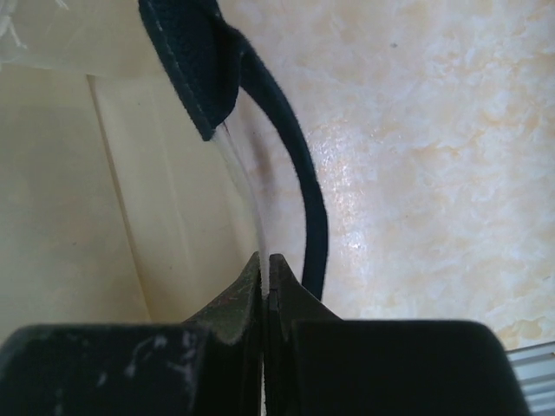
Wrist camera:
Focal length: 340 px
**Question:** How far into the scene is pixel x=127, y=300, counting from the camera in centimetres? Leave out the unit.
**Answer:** 35.2

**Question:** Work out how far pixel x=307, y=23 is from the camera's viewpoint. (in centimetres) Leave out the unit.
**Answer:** 30.5

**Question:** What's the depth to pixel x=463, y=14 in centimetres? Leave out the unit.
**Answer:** 30.9

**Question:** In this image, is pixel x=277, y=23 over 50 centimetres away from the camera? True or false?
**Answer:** false

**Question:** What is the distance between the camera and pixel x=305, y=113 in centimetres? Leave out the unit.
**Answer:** 32.4

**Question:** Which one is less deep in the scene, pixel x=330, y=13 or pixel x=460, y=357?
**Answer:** pixel x=460, y=357

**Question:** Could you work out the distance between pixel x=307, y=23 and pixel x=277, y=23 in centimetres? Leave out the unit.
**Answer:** 2.7

